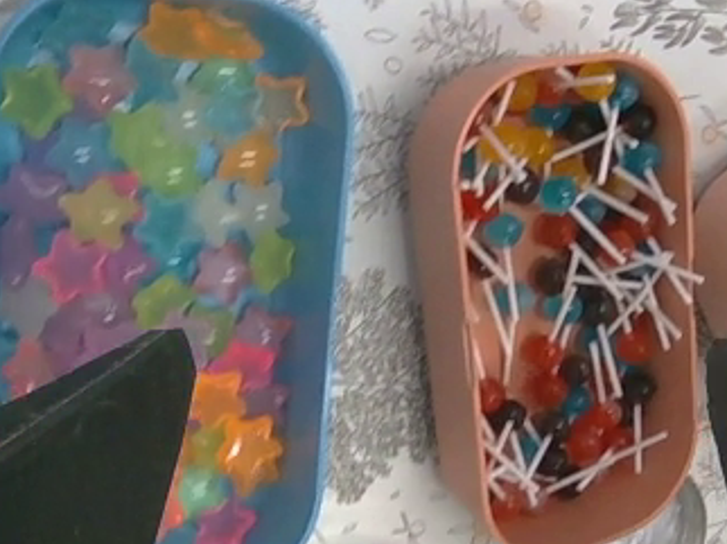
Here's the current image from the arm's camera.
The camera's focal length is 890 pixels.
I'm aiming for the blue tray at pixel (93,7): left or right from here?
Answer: Left.
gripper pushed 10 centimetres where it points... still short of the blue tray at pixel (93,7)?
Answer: Yes.
